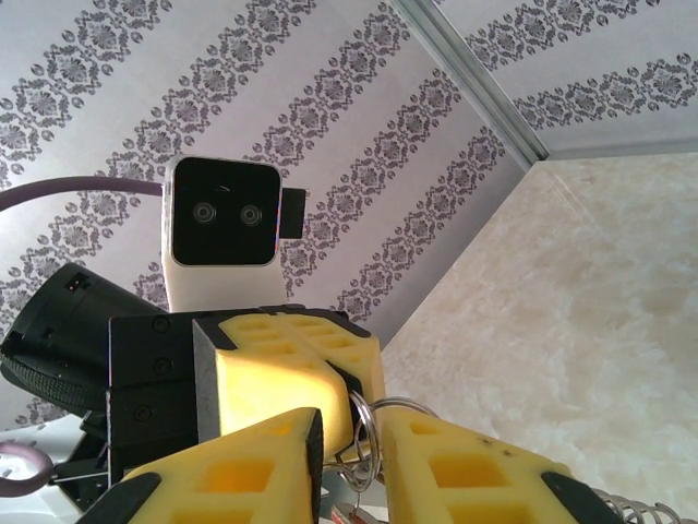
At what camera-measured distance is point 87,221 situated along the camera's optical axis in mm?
609

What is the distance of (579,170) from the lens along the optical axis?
0.642 metres

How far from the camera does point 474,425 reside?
0.484 m

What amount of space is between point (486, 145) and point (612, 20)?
0.976 feet

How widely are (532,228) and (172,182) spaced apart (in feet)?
1.925

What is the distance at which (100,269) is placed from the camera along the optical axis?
0.627m

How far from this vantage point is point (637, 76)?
0.523 meters

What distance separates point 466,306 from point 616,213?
0.754 ft

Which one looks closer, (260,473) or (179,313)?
(260,473)

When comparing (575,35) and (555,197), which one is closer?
(575,35)

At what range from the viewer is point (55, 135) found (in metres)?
0.577

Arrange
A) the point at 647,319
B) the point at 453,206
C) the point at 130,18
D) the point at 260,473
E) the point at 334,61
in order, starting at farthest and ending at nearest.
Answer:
the point at 453,206 → the point at 334,61 → the point at 130,18 → the point at 647,319 → the point at 260,473

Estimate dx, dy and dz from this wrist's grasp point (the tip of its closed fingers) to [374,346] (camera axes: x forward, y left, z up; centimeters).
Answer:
(3.5, -0.7, 1.1)

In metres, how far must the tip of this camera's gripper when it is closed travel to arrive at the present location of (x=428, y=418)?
0.019

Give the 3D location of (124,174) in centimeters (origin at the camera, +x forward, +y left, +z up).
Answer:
(61.2, 32.2, 13.3)

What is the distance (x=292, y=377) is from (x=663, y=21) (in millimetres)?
568

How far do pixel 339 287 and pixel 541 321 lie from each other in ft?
1.116

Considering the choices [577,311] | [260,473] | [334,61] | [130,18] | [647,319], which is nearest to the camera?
[260,473]

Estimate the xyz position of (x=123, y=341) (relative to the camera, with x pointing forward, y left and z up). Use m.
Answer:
(0.150, 0.079, -0.026)

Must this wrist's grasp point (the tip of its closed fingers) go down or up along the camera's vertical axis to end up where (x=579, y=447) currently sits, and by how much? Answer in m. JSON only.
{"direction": "down", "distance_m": 0.127}

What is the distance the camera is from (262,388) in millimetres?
108

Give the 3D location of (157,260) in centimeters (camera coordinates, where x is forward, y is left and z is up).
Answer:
(64.8, 29.1, 0.9)

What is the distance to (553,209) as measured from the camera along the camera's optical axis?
24.77 inches

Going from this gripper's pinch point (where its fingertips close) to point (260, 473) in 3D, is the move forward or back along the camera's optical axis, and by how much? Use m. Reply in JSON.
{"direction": "back", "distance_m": 0.023}

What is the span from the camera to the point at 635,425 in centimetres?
36.0

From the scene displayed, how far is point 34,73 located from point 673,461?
808 millimetres

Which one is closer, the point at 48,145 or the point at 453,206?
the point at 48,145
